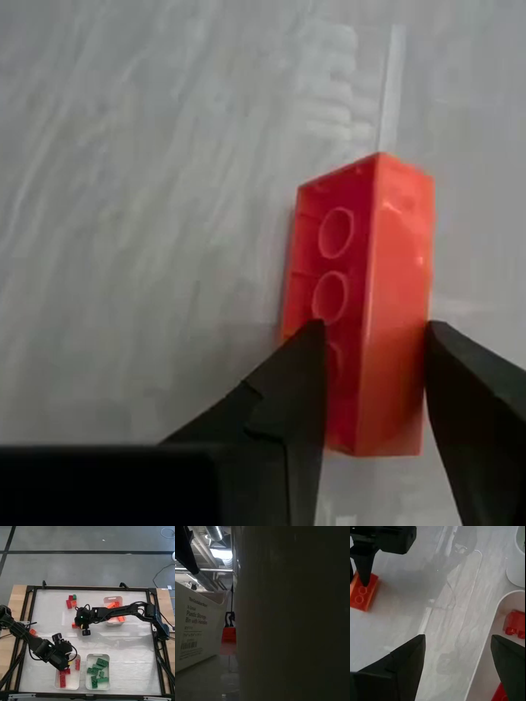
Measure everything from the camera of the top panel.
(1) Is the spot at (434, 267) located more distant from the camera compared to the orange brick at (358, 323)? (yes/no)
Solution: yes
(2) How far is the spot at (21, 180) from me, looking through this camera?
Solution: 0.131 m
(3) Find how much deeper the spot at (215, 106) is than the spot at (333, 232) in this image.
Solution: 0.030 m
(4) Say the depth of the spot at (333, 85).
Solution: 0.143 m
